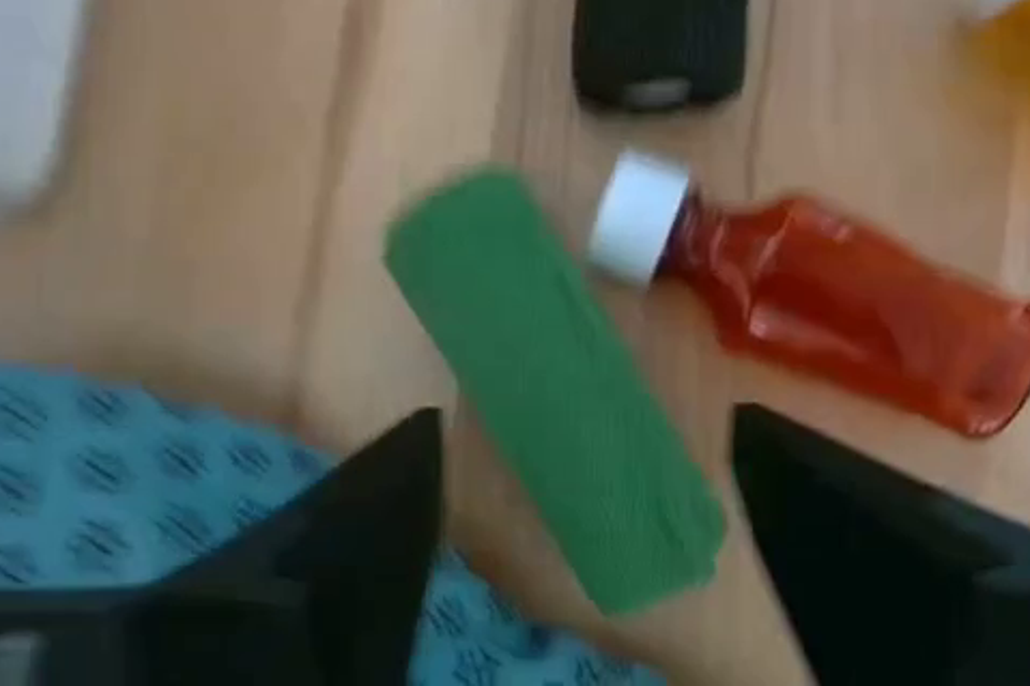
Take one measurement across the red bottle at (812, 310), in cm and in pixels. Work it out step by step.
Physical span ≈ 4.0 cm
Edges: (792, 367), (846, 218)
Span in the image = √((846 − 792)² + (367 − 218)²) = 158 px
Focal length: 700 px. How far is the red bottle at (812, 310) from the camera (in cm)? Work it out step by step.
Distance from the camera = focal length × physical span / span in the image = 700 × 4.0 / 158 = 17.7 cm
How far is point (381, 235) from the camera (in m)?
0.198
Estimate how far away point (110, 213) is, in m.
0.200
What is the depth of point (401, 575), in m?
0.082
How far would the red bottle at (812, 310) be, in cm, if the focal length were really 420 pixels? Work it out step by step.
Distance from the camera = focal length × physical span / span in the image = 420 × 4.0 / 158 = 10.6 cm
